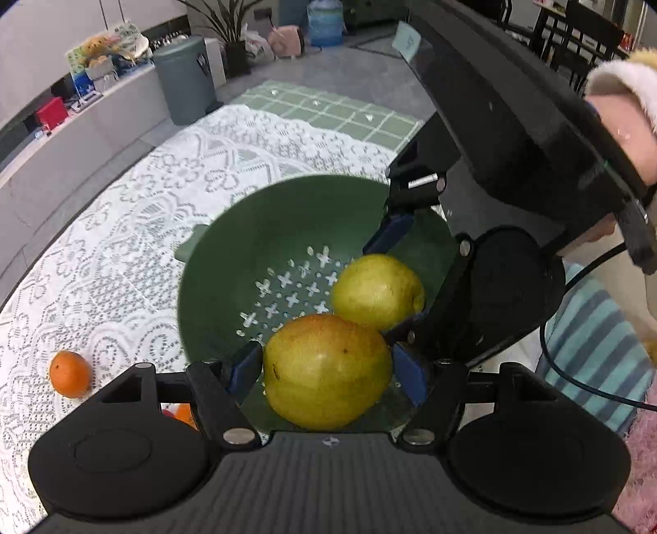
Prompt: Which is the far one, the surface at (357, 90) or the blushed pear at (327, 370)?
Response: The surface at (357, 90)

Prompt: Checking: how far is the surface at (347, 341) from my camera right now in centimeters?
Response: 13.6 cm

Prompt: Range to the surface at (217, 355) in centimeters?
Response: 18.9 cm

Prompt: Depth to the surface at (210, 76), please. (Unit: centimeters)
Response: 110.7 cm

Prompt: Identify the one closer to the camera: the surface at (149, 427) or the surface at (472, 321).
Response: The surface at (149, 427)

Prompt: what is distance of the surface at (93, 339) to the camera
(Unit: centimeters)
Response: 24.1 cm

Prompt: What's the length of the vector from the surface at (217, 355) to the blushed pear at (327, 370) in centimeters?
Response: 9.8 cm

